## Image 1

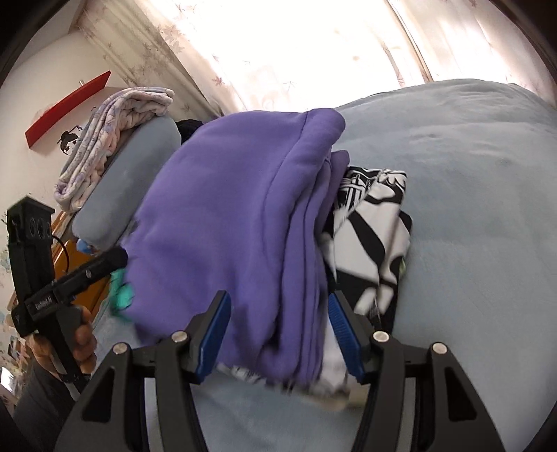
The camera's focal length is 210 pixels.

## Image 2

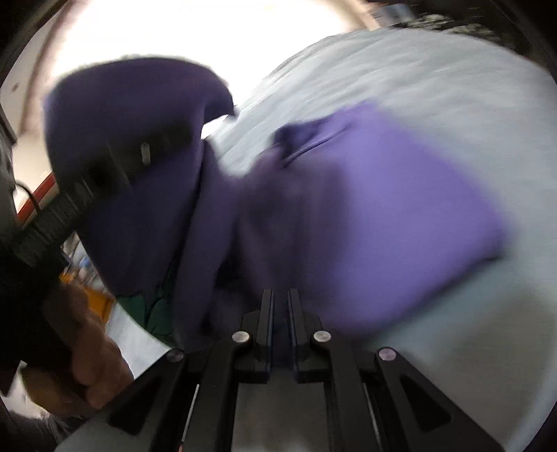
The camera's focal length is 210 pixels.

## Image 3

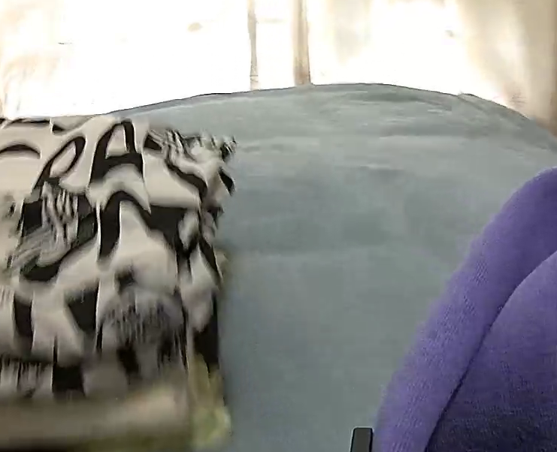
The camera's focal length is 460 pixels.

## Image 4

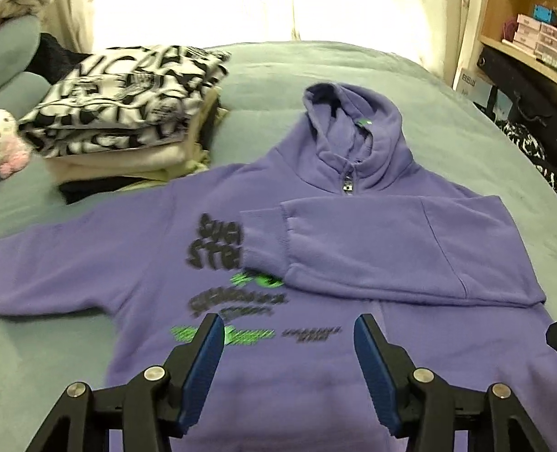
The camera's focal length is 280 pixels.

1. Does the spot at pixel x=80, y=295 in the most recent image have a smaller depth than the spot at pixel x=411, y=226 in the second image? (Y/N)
N
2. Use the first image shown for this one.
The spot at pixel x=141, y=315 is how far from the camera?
12.1 cm
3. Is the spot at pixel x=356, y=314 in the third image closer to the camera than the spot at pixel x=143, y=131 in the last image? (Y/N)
N
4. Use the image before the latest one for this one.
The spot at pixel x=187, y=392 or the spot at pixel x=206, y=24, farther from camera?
the spot at pixel x=206, y=24
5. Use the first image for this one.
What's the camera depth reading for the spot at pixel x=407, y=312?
22.0 cm
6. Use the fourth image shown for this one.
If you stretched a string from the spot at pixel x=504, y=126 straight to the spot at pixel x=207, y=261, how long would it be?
117.5 cm
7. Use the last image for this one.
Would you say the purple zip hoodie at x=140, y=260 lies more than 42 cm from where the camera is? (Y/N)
N
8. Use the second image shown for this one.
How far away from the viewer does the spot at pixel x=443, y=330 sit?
8.1 cm
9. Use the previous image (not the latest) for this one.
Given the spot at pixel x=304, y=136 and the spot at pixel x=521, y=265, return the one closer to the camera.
the spot at pixel x=521, y=265
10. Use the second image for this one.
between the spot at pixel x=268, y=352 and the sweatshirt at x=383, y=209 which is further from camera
the sweatshirt at x=383, y=209
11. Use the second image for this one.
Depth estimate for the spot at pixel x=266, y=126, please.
50.1 cm
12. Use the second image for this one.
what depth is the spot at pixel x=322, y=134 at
25.1 cm
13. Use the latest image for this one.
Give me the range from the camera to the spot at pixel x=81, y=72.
35.1 cm
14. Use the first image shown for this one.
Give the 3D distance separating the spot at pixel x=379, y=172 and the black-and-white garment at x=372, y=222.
7.6 cm
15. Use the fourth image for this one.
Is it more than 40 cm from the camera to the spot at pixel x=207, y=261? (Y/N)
N
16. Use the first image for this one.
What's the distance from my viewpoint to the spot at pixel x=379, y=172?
20.4 cm
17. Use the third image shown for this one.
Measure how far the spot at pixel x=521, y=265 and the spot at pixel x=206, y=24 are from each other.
116.4 cm
